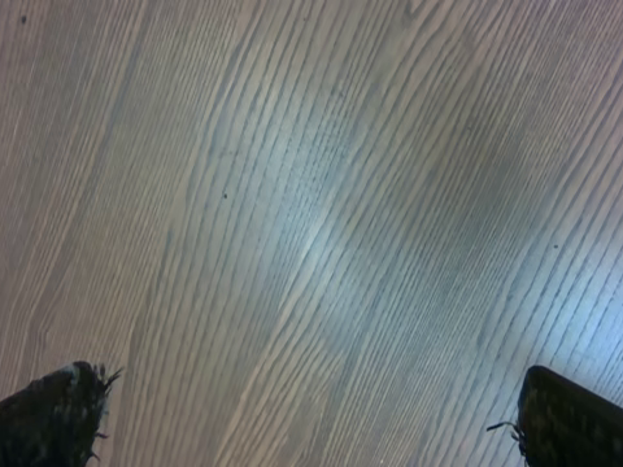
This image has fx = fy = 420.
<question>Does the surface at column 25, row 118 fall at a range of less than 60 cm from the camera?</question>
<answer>Yes</answer>
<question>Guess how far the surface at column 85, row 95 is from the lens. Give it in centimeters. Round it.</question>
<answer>38 cm from the camera.</answer>
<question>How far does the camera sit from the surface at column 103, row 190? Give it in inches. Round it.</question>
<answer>15 in.</answer>
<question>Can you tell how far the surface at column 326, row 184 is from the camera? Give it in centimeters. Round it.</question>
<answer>Roughly 36 cm from the viewpoint.</answer>
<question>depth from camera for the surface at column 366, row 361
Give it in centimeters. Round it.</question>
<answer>Roughly 37 cm from the viewpoint.</answer>
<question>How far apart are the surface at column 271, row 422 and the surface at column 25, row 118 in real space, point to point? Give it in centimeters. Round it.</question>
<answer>About 36 cm.</answer>
